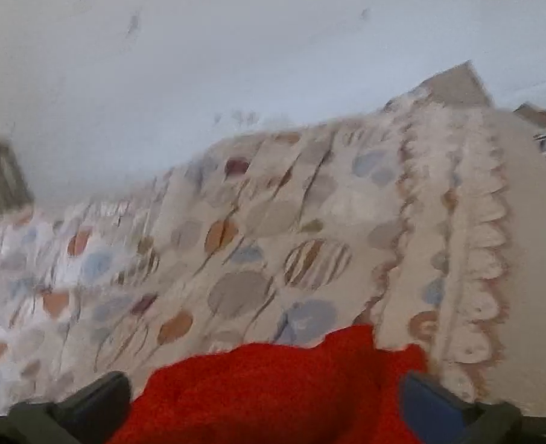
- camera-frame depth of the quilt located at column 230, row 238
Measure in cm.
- Approximately 58.7 cm
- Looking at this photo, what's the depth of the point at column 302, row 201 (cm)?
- Approximately 60.2 cm
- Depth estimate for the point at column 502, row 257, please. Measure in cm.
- Approximately 36.9 cm
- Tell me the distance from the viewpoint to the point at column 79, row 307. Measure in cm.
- Approximately 62.9 cm
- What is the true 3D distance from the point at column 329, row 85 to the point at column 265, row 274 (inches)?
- Approximately 41.1 in
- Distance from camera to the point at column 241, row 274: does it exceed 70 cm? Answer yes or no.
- No
